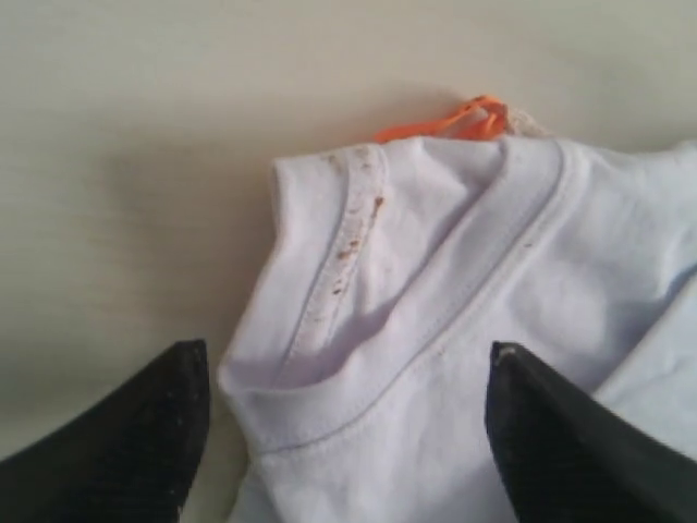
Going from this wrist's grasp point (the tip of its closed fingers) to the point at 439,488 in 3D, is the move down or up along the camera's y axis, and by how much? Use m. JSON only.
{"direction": "down", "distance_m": 0.043}

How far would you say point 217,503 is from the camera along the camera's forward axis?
0.466ft

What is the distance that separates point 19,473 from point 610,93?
20.4 centimetres

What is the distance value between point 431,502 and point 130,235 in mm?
115

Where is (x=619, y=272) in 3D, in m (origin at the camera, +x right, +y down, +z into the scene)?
(0.084, 0.011, 0.166)

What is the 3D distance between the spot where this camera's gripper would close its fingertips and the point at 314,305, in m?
0.024

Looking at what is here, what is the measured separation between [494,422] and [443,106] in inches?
3.76

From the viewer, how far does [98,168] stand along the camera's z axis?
0.127m

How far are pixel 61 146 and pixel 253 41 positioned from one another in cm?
5.4

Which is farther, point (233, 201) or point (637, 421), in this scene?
point (637, 421)

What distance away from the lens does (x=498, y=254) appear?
152mm

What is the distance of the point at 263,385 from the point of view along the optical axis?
13.9cm

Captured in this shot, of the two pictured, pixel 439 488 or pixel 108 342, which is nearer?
pixel 108 342

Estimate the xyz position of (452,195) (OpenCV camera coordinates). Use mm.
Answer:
(28, -11, 143)

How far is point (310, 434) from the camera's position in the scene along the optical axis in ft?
0.460

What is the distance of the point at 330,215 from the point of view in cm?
12.5

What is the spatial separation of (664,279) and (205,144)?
0.145 meters

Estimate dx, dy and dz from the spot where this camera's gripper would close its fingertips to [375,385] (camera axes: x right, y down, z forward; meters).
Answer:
(0.006, 0.008, 0.026)

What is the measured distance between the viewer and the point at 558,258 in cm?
16.0

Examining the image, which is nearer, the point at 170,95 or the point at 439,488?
the point at 170,95

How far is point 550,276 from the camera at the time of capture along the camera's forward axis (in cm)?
16.2

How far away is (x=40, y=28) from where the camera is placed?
0.398 feet

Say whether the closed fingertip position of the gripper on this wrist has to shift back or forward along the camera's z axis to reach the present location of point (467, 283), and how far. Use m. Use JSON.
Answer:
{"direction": "forward", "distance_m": 0.033}

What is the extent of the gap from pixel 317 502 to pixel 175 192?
8.8 centimetres

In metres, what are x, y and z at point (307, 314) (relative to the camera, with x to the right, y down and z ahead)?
(-0.010, 0.019, 0.136)
